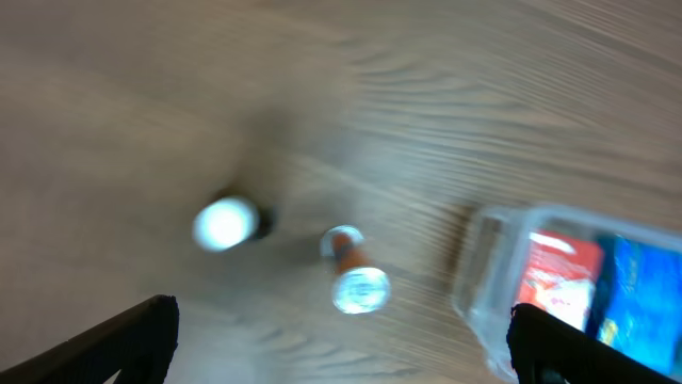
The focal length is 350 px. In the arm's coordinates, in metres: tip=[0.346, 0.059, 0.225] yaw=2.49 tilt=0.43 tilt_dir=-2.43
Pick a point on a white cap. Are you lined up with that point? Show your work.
White cap: at (226, 223)
Where the gripper would land: (318, 219)
Offset right in the picture ≈ -0.059 m
Offset up in the picture ≈ 0.010 m
Picture right, in the arm's axes = (cos(yaw), sin(yaw)) = (cos(2.49), sin(2.49)) = (-0.795, 0.606)
Picture up, in the arm's axes = (-sin(yaw), cos(yaw)) = (-0.606, -0.795)
Move = offset right · picture right + offset up · picture up = -0.059 · (-0.795, 0.606) + 0.010 · (-0.606, -0.795) = (0.041, -0.044) m
New position = tip + move = (0.346, 0.059) + (0.041, -0.044) = (0.387, 0.015) m
Length of the move = √(0.041² + (-0.044)²) = 0.060 m
Lined up (within 0.02 m)? 0.060 ≥ 0.02, so no
